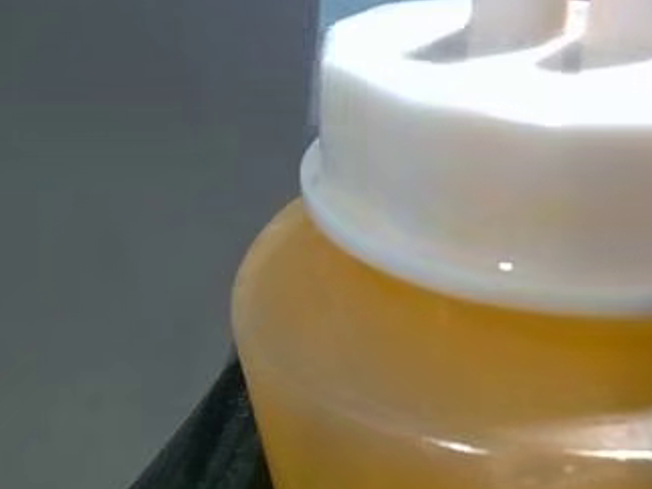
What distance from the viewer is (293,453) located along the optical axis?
2.36 inches

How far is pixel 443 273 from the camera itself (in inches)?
2.26

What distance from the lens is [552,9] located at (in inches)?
2.43

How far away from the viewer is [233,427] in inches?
2.55

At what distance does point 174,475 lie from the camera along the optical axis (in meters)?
0.062

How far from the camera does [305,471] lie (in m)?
0.059
